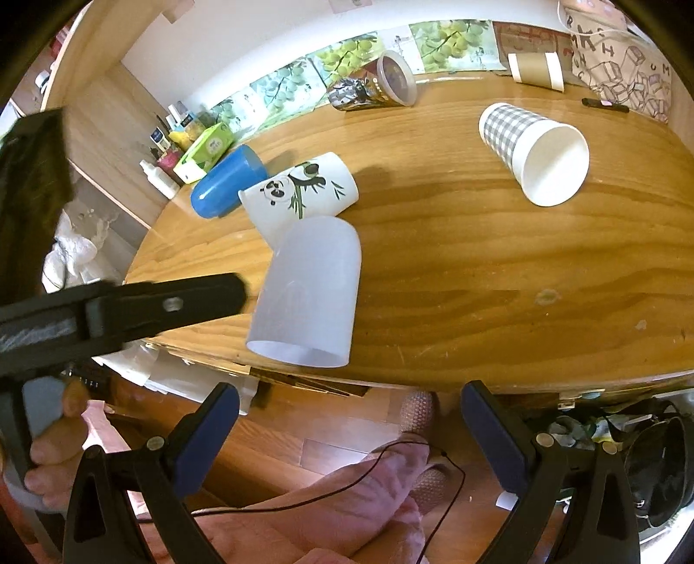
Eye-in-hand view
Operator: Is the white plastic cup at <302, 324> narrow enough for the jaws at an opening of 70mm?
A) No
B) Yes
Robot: B)
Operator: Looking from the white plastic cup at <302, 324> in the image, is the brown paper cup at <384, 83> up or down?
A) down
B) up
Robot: B)
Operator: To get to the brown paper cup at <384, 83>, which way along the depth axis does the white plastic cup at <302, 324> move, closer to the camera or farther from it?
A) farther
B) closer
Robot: A)
